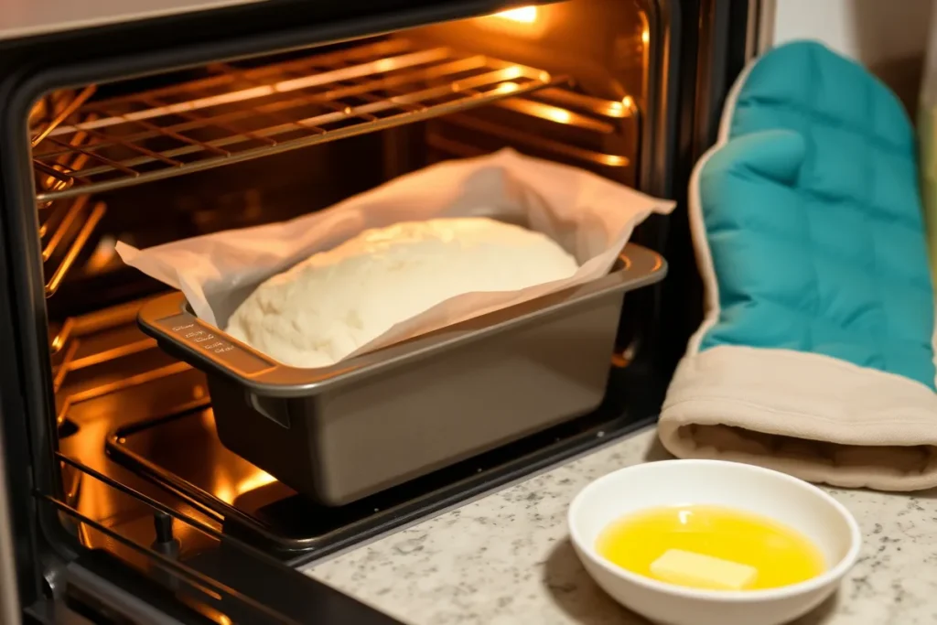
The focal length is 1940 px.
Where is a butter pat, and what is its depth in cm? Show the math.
Location: (702, 571)
Opposite edges: (651, 564), (754, 578)
Apparent size = sqrt((754 - 651)^2 + (578 - 564)^2) = 104 px
True size ≈ 4.8 cm
Depth = focal length * true size / apparent size = 1940 * 4.8 / 104 = 89.5 cm
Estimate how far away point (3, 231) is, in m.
0.891
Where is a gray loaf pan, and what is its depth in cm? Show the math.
Location: (407, 386)
Opposite edges: (217, 420), (610, 352)
Apparent size = sqrt((610 - 217)^2 + (420 - 352)^2) = 399 px
True size ≈ 20.3 cm
Depth = focal length * true size / apparent size = 1940 * 20.3 / 399 = 98.7 cm
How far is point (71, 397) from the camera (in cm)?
110.3
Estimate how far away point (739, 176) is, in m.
1.086
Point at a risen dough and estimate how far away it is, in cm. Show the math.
Location: (387, 285)
Opposite edges: (227, 329), (547, 237)
Apparent size = sqrt((547 - 227)^2 + (329 - 237)^2) = 333 px
True size ≈ 17.8 cm
Depth = focal length * true size / apparent size = 1940 * 17.8 / 333 = 103.7 cm
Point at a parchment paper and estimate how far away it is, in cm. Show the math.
Location: (414, 198)
Opposite edges: (124, 262), (672, 201)
Apparent size = sqrt((672 - 124)^2 + (262 - 201)^2) = 551 px
True size ≈ 31.3 cm
Depth = focal length * true size / apparent size = 1940 * 31.3 / 551 = 110.2 cm
